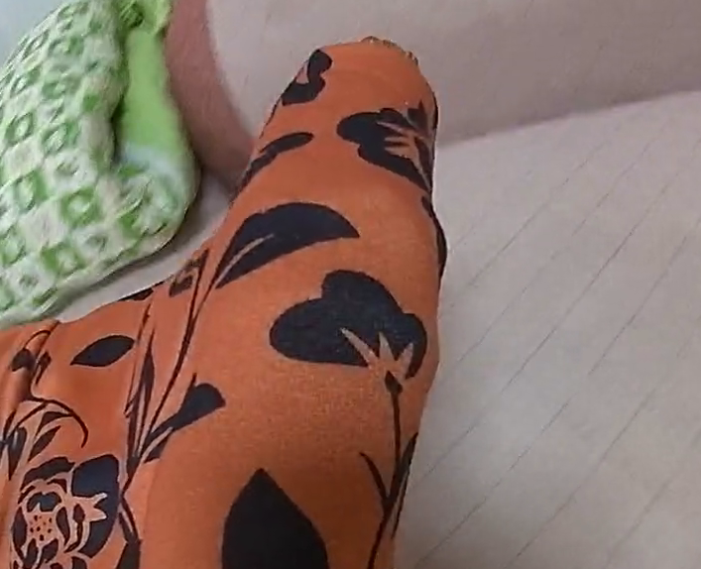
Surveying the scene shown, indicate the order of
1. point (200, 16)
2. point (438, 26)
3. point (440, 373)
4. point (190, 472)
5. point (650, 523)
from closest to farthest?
point (190, 472)
point (650, 523)
point (440, 373)
point (438, 26)
point (200, 16)

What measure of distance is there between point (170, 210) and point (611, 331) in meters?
0.41

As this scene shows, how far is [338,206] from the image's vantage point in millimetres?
117

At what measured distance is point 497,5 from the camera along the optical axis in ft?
1.53

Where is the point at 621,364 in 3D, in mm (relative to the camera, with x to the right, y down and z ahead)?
(149, 38, 311)

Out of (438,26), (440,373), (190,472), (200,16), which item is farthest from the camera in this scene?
(200,16)

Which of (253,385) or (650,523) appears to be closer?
(253,385)

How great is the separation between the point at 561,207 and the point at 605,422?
0.623 ft

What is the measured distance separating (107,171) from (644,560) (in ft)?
1.76

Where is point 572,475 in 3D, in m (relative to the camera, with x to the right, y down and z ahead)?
(0.111, 0.087, 0.275)

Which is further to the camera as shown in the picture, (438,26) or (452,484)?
(438,26)

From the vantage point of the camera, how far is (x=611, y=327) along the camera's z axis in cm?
33.2

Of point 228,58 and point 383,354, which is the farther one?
point 228,58

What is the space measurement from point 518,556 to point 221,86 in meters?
0.52

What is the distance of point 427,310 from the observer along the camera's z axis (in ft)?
0.36

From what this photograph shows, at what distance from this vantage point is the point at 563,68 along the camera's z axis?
0.47m

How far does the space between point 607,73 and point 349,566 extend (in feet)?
1.59

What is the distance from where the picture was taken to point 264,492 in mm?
81

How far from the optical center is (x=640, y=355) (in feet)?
1.01

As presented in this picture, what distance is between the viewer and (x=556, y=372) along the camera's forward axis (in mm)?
327

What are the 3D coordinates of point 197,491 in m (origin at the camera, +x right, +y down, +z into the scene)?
(-0.021, 0.029, 0.082)

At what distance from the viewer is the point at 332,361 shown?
0.09 metres

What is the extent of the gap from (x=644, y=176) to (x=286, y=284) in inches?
15.71
